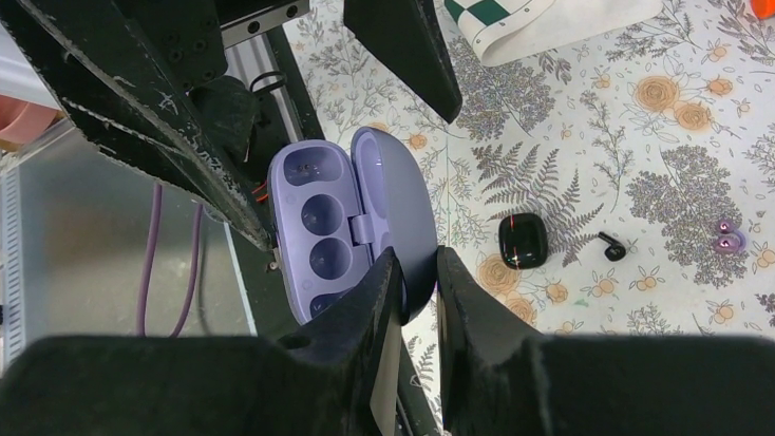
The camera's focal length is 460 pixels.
### please estimate depth for the flowery table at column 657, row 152
Measure in m. Digits only.
0.433

### I'd like to know the width of the black charging case at column 522, row 242. Measure in m. Digits only.
0.045

### Which object, the black charging case at column 522, row 242 or the open purple case at column 319, row 227, has more distance to the camera?
black charging case

### dist the flowery table to the black charging case at column 522, row 242 in m? Digits only.
0.156

